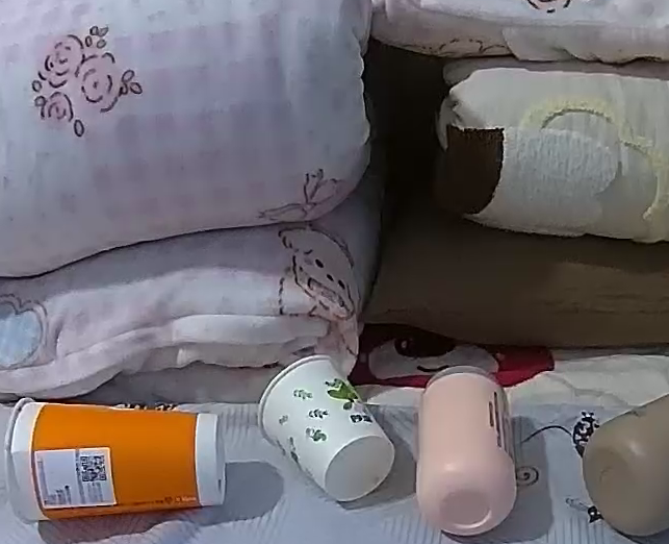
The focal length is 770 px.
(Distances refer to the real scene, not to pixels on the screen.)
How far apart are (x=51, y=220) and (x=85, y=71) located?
0.12m

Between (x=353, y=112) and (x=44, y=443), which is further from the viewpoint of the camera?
(x=353, y=112)

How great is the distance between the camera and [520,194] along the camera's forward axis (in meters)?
0.63

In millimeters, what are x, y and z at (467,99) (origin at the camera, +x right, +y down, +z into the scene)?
(108, -147, 637)

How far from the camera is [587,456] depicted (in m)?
0.46

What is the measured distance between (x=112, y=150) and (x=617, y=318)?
17.60 inches

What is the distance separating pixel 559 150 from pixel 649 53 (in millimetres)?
126

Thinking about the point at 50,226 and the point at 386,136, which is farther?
the point at 386,136

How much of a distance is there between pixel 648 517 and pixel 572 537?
0.05m

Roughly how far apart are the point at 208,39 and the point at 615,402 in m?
0.43

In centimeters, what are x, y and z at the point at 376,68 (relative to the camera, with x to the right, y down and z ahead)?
(3.5, -19.3, 71.7)

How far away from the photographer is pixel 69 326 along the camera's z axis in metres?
0.60

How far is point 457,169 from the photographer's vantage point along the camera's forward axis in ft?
2.13

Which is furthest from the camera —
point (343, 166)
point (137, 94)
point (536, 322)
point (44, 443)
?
point (536, 322)

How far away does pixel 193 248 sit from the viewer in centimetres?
60.6

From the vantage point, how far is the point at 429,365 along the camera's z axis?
0.70m

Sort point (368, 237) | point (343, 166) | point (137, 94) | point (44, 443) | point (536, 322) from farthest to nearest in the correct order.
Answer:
point (368, 237), point (536, 322), point (343, 166), point (137, 94), point (44, 443)

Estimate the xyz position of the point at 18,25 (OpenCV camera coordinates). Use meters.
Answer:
(-0.252, -0.199, 0.557)

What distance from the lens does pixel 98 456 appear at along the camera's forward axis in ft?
1.52

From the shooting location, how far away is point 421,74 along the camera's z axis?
2.342 ft

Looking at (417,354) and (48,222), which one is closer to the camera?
(48,222)

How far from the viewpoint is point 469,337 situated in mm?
699

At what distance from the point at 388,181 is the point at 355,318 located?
209mm
